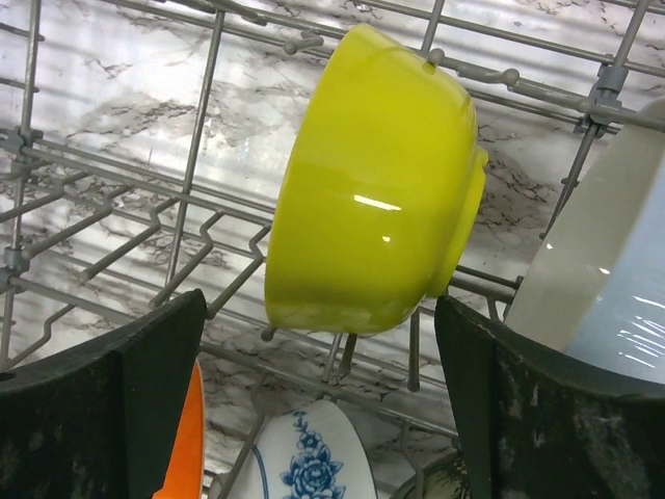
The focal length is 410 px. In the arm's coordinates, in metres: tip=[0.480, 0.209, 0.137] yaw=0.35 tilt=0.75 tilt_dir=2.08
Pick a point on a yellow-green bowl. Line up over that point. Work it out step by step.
Yellow-green bowl: at (374, 187)
Where the gripper would land: (319, 305)
Offset right in the picture: about 0.022 m
Offset up in the picture: about 0.042 m
Picture right, in the arm's axes = (cos(yaw), sin(yaw)) = (cos(0.35), sin(0.35)) = (0.939, 0.343)
Picture up, in the arm's axes = (-sin(yaw), cos(yaw)) = (-0.343, 0.939)
Move = offset right * picture right + offset up * picture up = 0.022 * (0.939, 0.343) + 0.042 * (-0.343, 0.939) = (0.006, 0.047) m
New position = tip + move = (0.480, 0.209) + (0.006, 0.047) = (0.486, 0.256) m
Distance to move = sqrt(0.006^2 + 0.047^2) = 0.047 m
Lined up already (within 0.02 m)? 0.047 >= 0.02, so no
